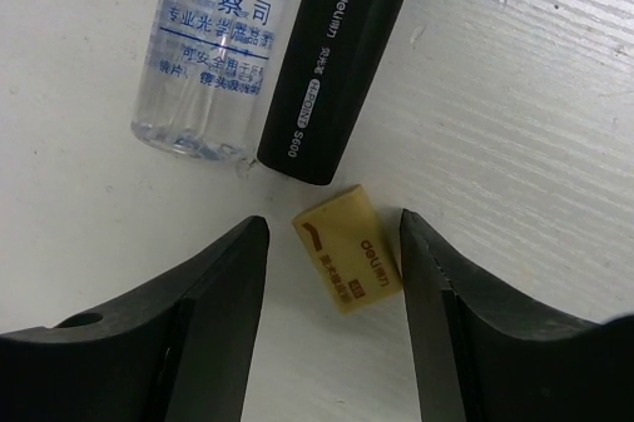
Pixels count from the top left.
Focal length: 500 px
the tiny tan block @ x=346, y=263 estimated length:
3.2 centimetres
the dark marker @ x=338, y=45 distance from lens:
13.3 centimetres
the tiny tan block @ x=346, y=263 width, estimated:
2.2 centimetres
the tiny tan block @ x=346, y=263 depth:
14.3 centimetres
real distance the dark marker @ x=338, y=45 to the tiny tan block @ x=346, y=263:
6.2 centimetres
